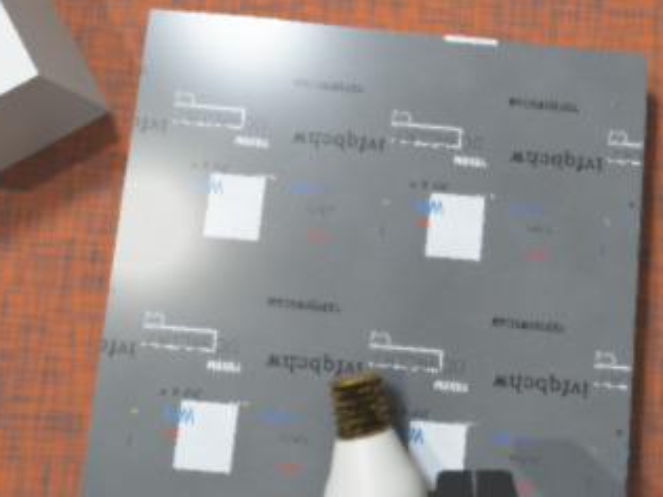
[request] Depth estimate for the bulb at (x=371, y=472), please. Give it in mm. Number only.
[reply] 187
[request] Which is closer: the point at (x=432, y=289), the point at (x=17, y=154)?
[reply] point at (x=432, y=289)
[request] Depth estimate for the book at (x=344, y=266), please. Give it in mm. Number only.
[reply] 211
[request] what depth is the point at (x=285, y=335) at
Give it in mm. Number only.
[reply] 213
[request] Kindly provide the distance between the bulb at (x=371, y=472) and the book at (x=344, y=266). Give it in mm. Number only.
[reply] 53
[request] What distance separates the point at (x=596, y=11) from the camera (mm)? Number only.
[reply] 227
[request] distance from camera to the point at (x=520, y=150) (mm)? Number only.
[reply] 206
